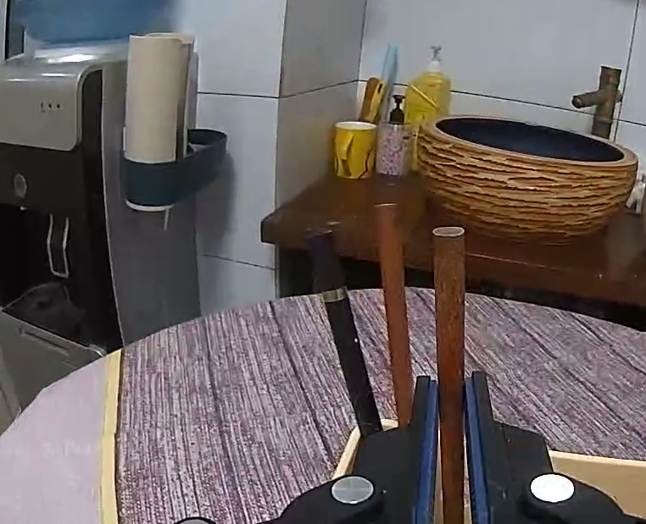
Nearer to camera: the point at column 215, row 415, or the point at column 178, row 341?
The point at column 215, row 415.
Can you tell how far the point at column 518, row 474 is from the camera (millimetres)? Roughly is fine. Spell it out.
Eighty-one millimetres.
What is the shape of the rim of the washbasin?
Round
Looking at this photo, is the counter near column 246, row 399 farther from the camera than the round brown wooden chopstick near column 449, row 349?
Yes.
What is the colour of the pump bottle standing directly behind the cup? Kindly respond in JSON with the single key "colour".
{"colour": "yellow"}
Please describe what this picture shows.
A black gripper holds a brown stick above a cloth-covered table, with a water dispenser and a washbasin on a counter in the background.
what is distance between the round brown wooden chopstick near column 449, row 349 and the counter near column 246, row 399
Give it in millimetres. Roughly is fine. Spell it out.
Three hundred thirty-nine millimetres.
